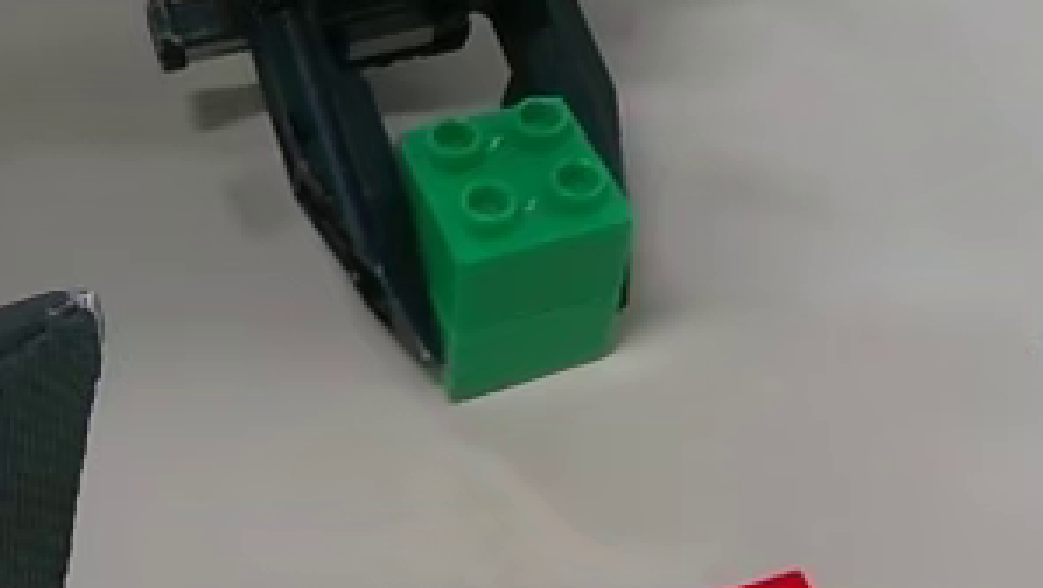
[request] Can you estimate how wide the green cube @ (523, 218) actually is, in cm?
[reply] 3.3 centimetres.
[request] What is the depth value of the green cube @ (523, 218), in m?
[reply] 0.211 metres.
